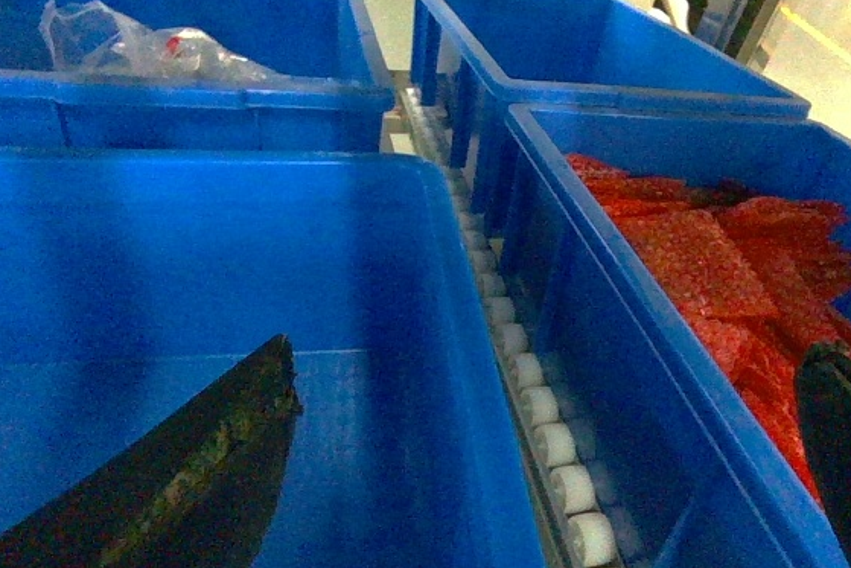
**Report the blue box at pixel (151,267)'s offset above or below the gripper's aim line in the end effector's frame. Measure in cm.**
down by 14.6 centimeters

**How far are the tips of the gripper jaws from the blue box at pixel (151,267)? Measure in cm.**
36.2 centimeters

